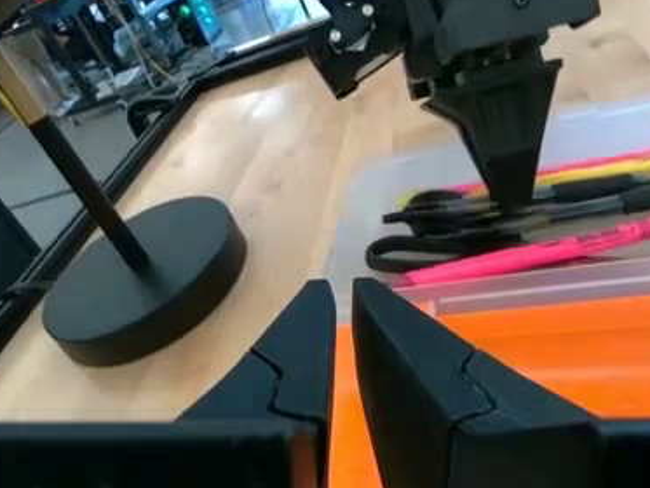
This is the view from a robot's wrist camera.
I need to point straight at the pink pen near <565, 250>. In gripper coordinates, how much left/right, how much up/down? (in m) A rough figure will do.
It's 0.12 m right and 0.06 m down.
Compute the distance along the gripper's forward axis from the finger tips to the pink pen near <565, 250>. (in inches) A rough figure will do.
About 6 in.
